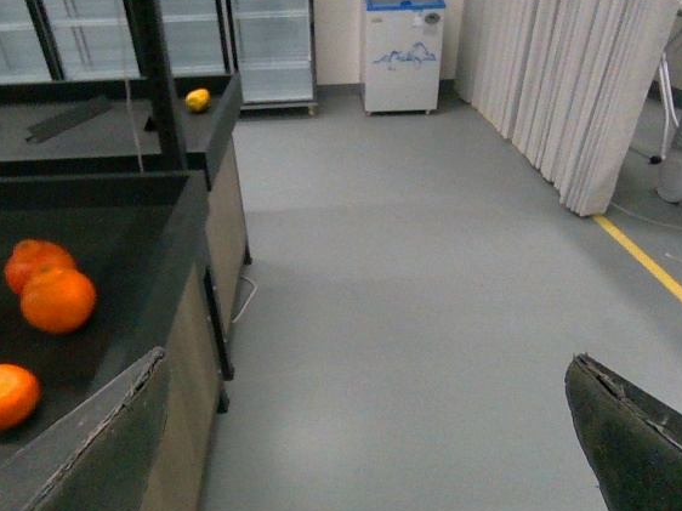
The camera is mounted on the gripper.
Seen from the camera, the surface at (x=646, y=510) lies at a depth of 0.079 metres.
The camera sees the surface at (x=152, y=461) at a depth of 0.092 metres.
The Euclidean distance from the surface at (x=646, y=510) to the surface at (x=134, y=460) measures 0.087 metres.
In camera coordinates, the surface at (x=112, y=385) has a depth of 0.082 metres.
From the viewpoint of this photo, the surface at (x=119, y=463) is 0.079 metres away.
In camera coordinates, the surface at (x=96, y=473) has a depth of 0.073 metres.
